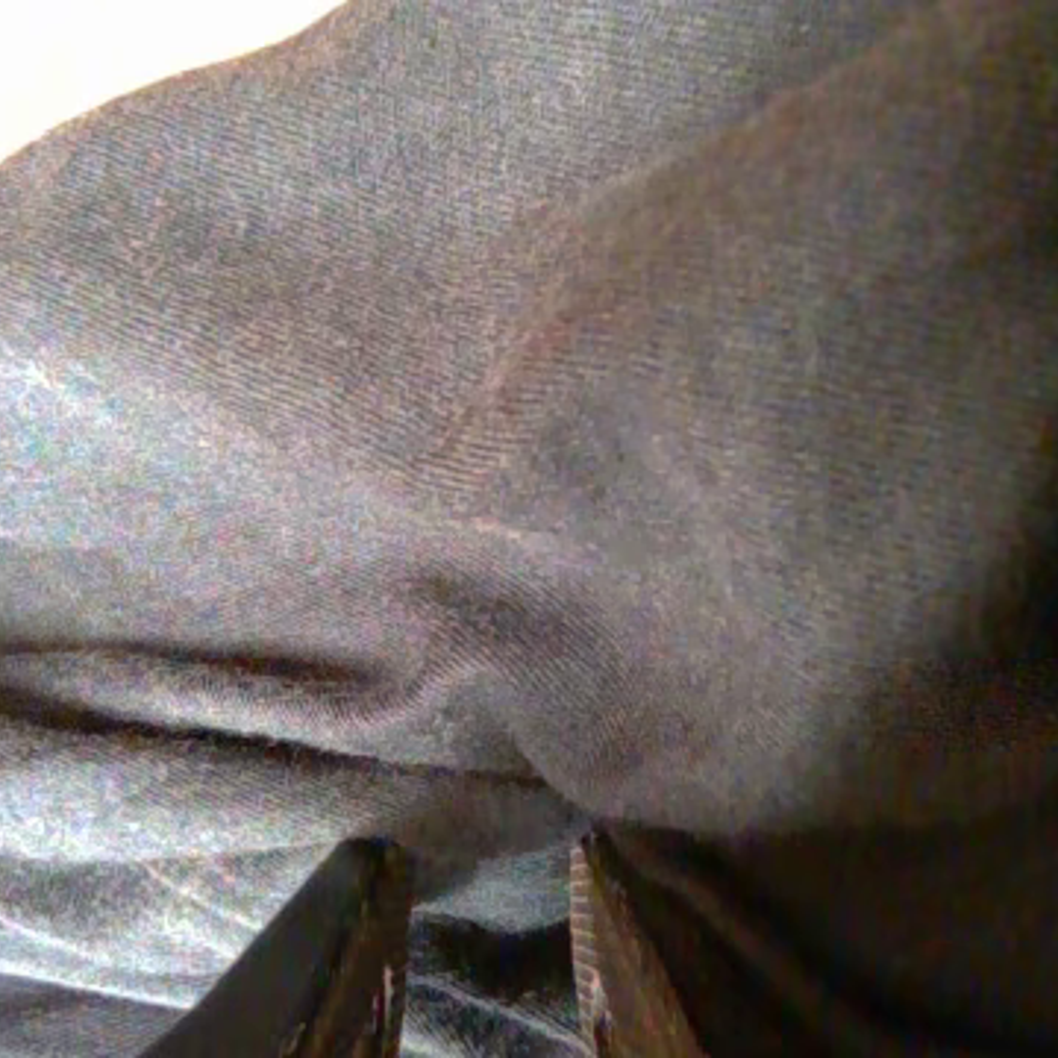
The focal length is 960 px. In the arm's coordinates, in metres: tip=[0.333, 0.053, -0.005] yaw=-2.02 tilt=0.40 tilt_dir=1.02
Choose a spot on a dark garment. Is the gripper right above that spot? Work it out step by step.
Dark garment: pixel (462, 456)
Spot straight below the gripper: (491, 871)
Gap right in the image ≈ -0.003 m
Gap up in the image ≈ 0.042 m
Image right, in the arm's axes = (cos(yaw), sin(yaw)) = (cos(-2.02), sin(-2.02)) = (-0.434, -0.901)
Image up, in the arm's axes = (-sin(yaw), cos(yaw)) = (0.901, -0.434)
Move = gap right × image right + gap up × image up = -0.003 × (-0.434, -0.901) + 0.042 × (0.901, -0.434) = (0.039, -0.016) m
Target = tip + move = (0.333, 0.053) + (0.039, -0.016) = (0.372, 0.037) m
Length of the move = √(0.039² + (-0.016)²) = 0.042 m
Lined up (within 0.02 m)? 0.042 ≥ 0.02, so no
